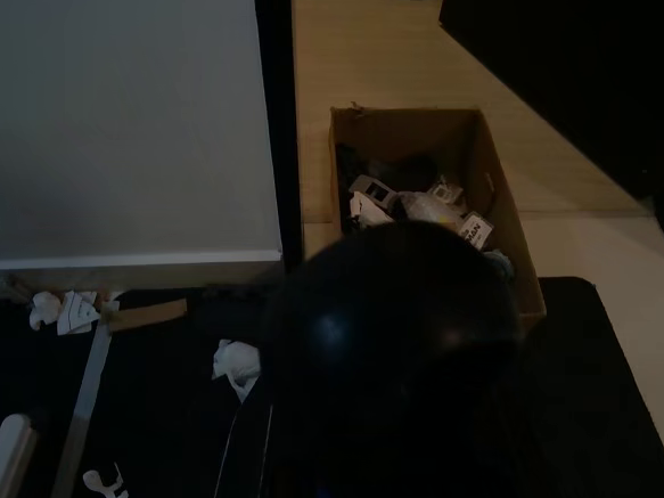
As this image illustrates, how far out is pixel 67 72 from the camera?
439mm

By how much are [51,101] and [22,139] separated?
0.077 meters

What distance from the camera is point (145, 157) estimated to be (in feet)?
1.785

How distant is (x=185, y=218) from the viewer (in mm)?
652

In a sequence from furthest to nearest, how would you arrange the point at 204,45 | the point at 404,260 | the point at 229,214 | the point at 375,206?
the point at 375,206
the point at 229,214
the point at 204,45
the point at 404,260

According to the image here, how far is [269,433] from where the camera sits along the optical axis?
8.1 cm

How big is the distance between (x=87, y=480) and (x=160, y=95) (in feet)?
1.714

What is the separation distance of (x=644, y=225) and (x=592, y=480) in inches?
21.35

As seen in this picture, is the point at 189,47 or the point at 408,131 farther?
the point at 408,131

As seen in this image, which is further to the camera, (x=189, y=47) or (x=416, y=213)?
(x=416, y=213)

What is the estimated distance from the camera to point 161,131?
511 mm

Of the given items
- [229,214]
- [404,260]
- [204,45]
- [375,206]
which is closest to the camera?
[404,260]

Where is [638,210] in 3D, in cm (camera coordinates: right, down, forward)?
(64.0, -8.1, 95.4)

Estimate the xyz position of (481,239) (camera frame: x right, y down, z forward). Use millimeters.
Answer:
(238, -15, 734)

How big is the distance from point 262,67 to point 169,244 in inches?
14.07

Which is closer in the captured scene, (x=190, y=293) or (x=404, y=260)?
(x=404, y=260)

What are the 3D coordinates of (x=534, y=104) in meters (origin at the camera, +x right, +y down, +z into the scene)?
(0.490, -0.350, 1.100)

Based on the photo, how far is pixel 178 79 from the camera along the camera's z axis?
1.489ft

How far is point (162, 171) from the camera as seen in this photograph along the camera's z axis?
56.7 centimetres

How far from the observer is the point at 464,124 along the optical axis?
855 mm

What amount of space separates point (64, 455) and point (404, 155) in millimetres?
752

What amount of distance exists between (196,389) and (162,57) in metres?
0.476

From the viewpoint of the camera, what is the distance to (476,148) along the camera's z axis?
2.772 ft
